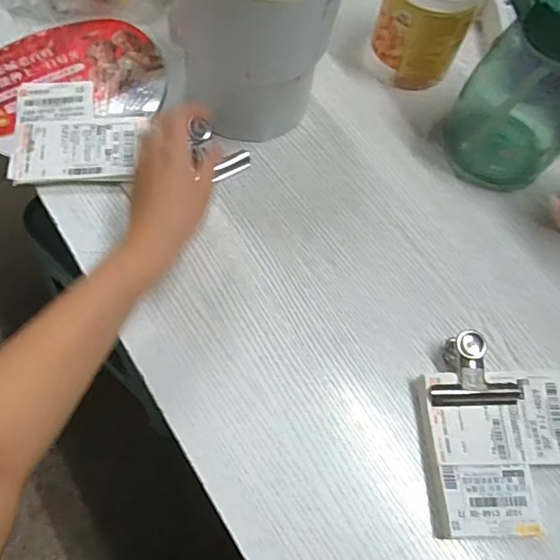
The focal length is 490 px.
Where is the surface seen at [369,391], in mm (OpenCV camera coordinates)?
(79, 101, 439)

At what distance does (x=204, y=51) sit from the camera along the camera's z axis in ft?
1.60

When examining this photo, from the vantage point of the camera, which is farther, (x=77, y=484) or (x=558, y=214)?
(x=77, y=484)

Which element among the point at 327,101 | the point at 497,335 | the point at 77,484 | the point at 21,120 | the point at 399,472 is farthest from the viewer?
the point at 77,484

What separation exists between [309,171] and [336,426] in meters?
0.27

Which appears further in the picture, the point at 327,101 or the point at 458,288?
the point at 327,101

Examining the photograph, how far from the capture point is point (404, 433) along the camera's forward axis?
0.43m

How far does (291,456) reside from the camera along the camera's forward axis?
40.2 cm

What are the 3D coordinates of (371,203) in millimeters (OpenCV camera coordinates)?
(91, -74, 531)

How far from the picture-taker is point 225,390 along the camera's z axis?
423 millimetres

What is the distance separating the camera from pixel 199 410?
410 mm

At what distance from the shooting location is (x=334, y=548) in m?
0.37

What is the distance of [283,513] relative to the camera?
380 millimetres

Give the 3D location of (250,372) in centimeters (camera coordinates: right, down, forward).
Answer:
(-2.7, 8.4, 43.3)

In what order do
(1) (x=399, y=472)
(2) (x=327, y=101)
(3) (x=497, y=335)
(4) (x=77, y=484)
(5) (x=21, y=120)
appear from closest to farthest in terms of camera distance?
(1) (x=399, y=472)
(3) (x=497, y=335)
(5) (x=21, y=120)
(2) (x=327, y=101)
(4) (x=77, y=484)

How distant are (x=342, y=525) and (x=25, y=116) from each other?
0.51 m

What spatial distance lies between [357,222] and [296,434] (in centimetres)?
22.5

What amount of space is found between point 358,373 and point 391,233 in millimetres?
152

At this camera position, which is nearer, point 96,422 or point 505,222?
point 505,222

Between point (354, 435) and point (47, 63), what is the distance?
52.8 cm

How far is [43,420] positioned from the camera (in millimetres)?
312

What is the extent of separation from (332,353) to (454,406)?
0.365ft

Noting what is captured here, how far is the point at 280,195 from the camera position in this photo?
1.733 feet
